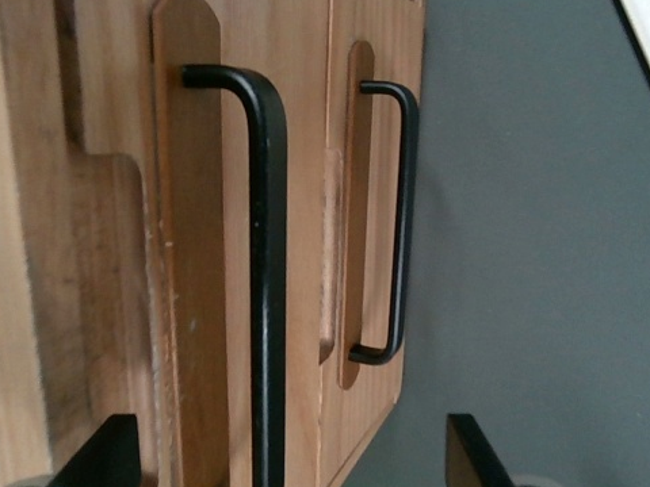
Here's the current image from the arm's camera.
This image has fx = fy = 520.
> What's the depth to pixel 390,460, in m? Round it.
about 0.49 m
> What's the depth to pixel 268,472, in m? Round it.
about 0.17 m
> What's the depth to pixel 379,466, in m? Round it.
about 0.50 m
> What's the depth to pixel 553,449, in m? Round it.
about 0.42 m
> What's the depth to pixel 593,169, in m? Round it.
about 0.37 m
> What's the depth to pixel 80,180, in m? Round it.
about 0.13 m
